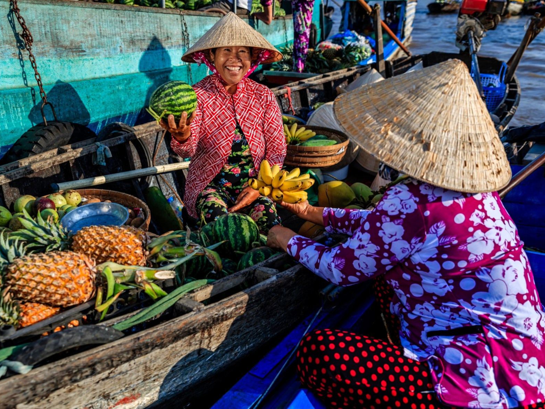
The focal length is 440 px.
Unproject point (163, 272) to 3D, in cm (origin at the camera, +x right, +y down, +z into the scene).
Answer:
(-52, 33, 210)

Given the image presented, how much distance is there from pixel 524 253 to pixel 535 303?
0.23 m

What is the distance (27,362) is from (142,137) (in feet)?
9.78

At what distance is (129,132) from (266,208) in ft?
5.77

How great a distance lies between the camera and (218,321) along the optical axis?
219 cm

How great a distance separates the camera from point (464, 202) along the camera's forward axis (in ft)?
6.40

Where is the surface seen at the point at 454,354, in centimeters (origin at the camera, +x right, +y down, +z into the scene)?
(81, 67, 199)

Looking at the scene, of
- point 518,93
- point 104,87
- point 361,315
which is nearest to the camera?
point 361,315

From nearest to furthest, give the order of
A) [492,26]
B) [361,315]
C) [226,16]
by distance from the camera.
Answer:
[361,315], [226,16], [492,26]

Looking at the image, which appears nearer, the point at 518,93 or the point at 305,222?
the point at 305,222

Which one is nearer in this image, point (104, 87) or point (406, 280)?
point (406, 280)

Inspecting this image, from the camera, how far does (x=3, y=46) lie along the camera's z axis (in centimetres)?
450

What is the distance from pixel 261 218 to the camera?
10.9 feet

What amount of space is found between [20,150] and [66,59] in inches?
69.9

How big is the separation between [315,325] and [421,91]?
148 cm

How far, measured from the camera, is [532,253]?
286 cm

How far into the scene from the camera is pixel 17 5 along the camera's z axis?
4226mm

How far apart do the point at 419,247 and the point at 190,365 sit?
4.16 feet

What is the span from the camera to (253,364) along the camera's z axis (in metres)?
2.77

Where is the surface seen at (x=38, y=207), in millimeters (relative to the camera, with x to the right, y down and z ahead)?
(-1628, 23, 3013)

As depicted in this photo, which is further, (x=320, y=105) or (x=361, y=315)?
(x=320, y=105)

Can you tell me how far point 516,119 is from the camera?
11.3m

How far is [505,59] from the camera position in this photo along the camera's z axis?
707 inches
